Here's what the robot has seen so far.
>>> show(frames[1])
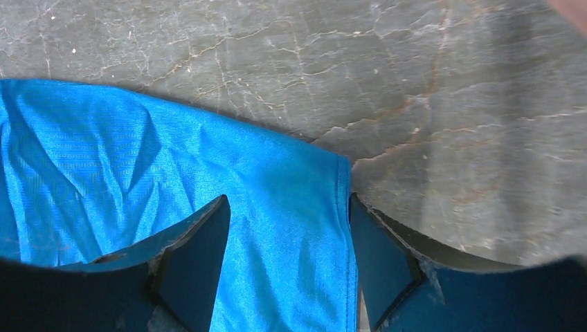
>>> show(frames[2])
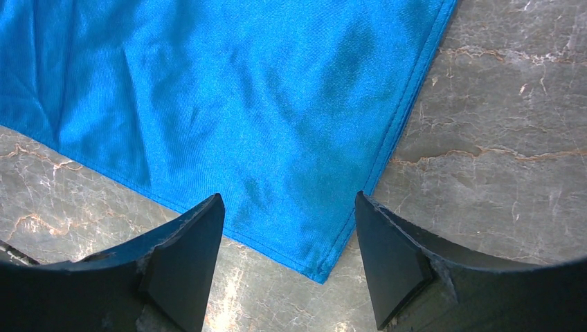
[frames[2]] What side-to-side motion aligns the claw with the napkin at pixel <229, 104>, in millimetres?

39 left

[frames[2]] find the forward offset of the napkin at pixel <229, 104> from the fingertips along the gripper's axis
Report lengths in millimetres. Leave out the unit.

73

